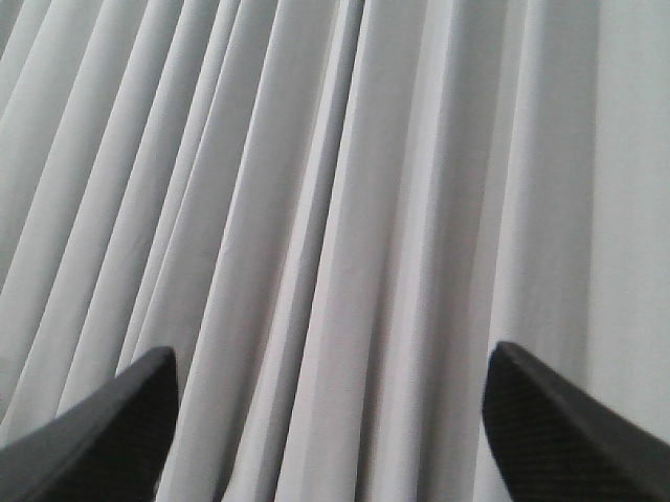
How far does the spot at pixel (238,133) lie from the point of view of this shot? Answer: 81.5 cm
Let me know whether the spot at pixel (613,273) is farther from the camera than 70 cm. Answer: nope
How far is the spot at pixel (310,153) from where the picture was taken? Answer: 74.0 cm
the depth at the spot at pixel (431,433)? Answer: 59.9 cm
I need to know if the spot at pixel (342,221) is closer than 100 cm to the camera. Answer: yep
